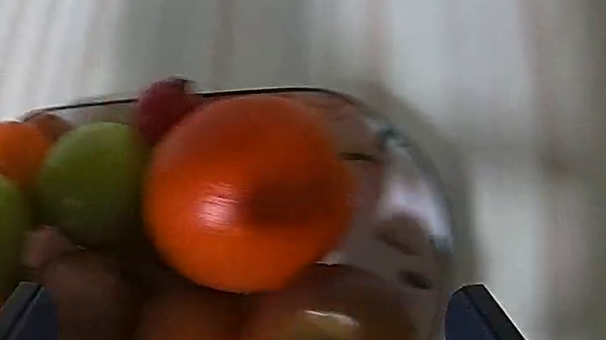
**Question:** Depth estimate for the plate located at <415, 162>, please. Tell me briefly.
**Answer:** 21.0 centimetres.

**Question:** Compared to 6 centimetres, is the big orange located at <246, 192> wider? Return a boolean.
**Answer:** True

